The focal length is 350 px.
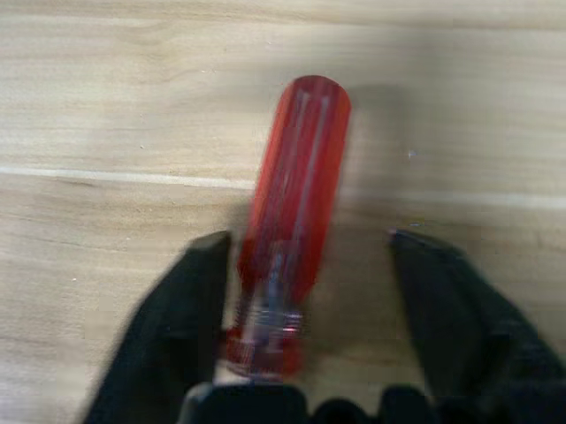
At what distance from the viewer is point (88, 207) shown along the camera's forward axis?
127 mm

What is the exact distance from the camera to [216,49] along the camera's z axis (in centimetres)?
14.3

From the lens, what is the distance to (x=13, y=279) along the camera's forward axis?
4.75 inches

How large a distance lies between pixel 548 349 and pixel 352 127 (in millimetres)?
86

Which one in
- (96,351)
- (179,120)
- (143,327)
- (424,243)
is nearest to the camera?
(143,327)

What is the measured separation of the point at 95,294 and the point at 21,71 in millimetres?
109

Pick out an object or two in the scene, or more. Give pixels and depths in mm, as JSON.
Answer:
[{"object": "red handle", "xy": [296, 195], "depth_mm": 99}]

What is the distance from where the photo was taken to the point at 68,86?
0.145m

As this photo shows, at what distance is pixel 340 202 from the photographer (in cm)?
11.6

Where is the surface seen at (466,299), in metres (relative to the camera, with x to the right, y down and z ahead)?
(0.037, 0.017, 0.070)

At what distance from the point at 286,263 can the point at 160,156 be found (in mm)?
68

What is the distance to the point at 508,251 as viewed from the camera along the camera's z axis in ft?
0.347

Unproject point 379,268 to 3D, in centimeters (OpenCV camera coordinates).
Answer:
(3.0, 1.7, 10.7)

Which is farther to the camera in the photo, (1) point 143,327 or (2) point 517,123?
(2) point 517,123

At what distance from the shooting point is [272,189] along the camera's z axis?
0.101 metres

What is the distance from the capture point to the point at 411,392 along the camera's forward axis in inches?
2.40

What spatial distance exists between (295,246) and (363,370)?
4.0 centimetres

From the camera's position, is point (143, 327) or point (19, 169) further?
point (19, 169)
